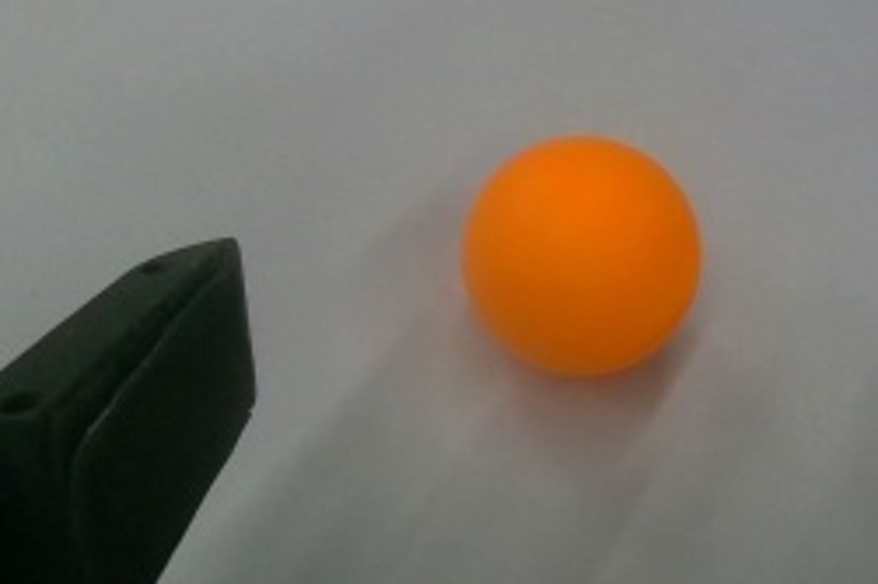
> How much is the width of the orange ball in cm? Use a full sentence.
The breadth of the orange ball is about 3.8 cm.
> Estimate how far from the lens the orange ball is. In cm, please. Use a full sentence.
In camera coordinates, the orange ball has a depth of 11.3 cm.
